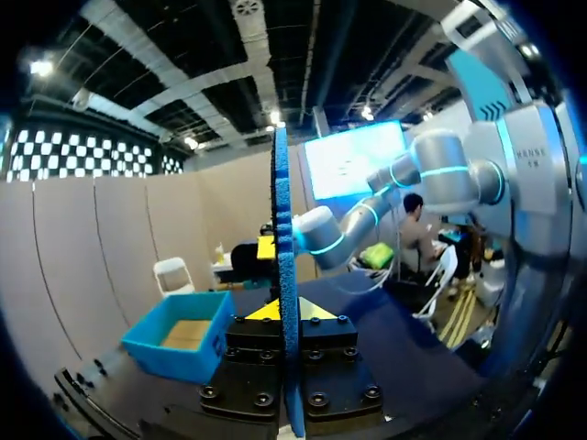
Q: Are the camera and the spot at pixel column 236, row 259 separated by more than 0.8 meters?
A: no
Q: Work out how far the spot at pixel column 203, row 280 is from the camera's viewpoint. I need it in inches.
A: 98.9 inches
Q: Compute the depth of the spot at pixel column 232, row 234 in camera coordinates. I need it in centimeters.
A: 250.9 centimeters
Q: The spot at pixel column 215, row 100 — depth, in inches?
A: 162.6 inches
